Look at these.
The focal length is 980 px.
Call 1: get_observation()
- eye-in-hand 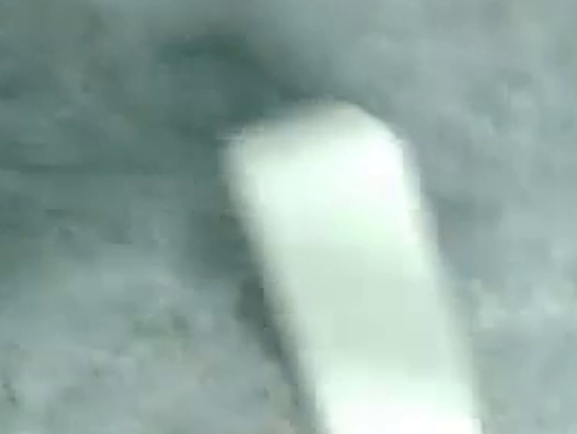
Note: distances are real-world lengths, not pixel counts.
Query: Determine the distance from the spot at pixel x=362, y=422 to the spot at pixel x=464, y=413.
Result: approximately 13 mm
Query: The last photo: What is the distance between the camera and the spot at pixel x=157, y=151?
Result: approximately 144 mm
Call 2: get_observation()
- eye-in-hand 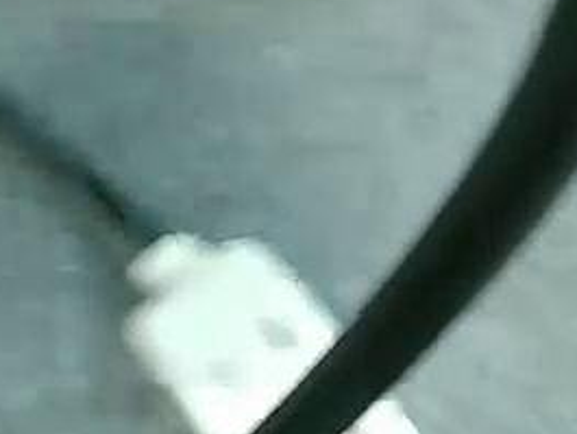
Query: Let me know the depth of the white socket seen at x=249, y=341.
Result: approximately 168 mm
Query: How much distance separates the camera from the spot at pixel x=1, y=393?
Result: approximately 175 mm
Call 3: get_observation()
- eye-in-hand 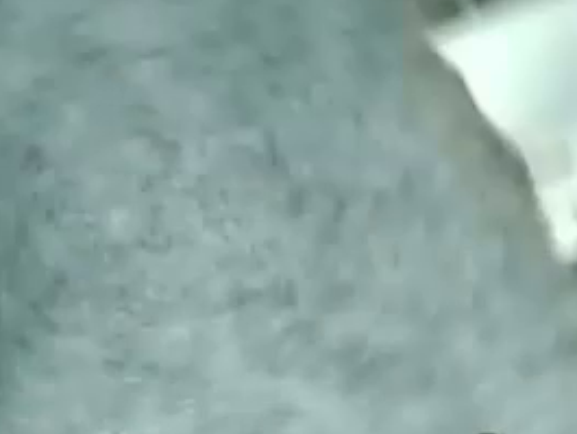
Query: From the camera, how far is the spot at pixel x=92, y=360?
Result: approximately 171 mm
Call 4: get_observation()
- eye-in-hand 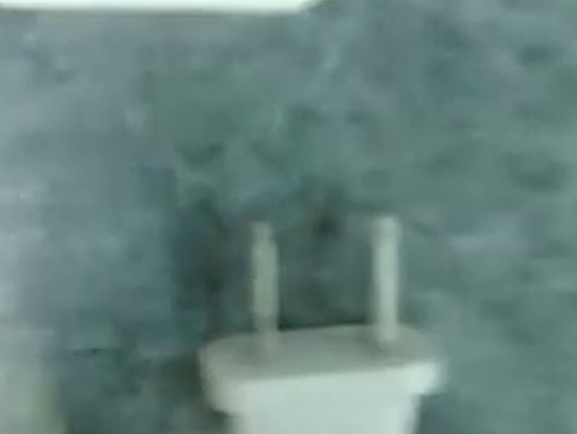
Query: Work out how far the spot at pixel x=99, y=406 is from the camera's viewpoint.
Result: approximately 108 mm
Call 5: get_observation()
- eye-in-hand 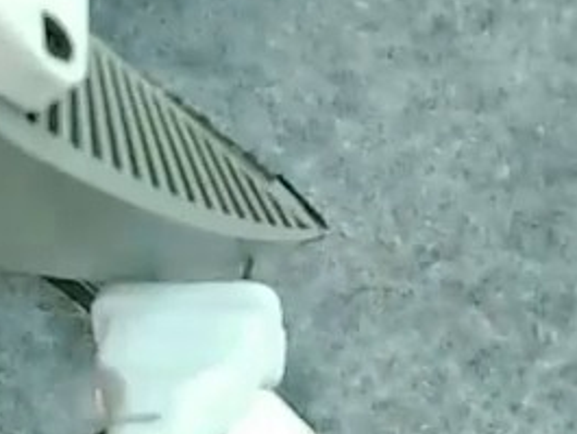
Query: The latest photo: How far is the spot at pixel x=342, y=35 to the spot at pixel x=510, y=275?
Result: approximately 68 mm
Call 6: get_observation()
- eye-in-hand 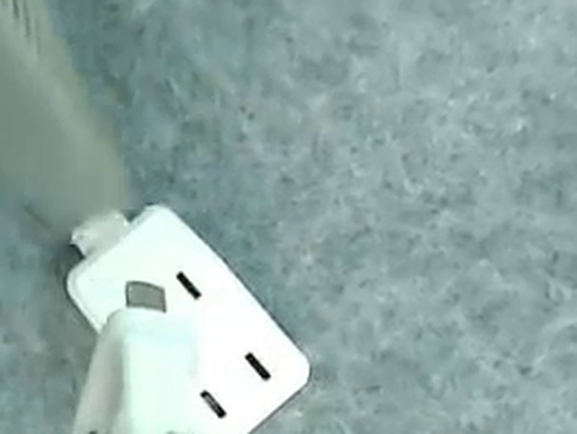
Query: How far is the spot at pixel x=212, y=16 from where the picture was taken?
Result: approximately 225 mm
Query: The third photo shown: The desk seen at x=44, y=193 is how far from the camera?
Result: approximately 159 mm
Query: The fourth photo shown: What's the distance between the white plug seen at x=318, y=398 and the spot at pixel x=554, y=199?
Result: approximately 33 mm
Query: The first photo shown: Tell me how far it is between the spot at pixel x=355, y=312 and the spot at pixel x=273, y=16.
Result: approximately 46 mm
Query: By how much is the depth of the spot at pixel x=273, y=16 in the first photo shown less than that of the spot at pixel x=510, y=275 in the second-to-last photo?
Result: 93 mm
